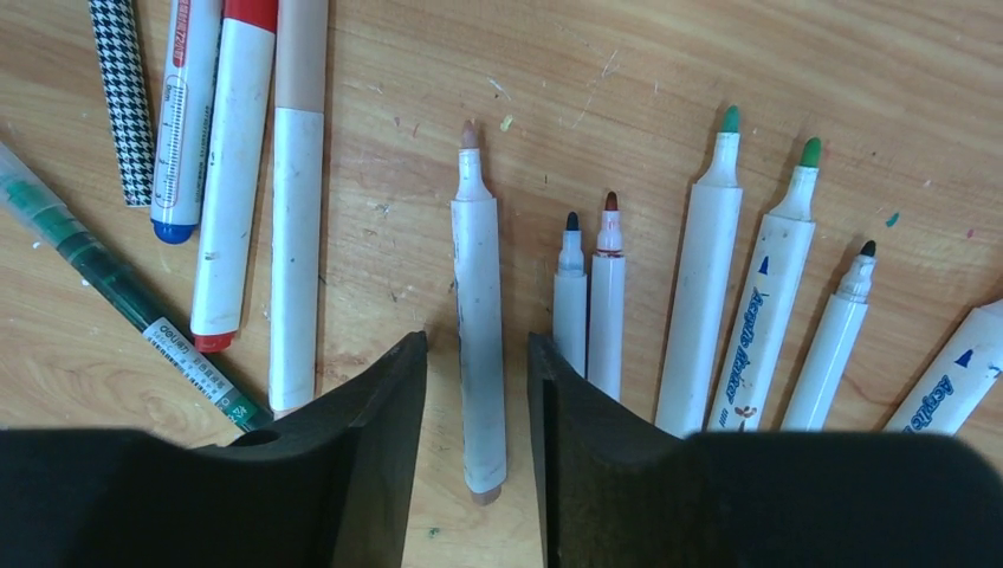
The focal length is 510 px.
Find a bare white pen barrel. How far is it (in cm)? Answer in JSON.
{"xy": [477, 260], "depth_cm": 13.9}
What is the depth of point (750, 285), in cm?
13.7
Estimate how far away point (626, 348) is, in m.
0.15
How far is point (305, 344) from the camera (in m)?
0.15
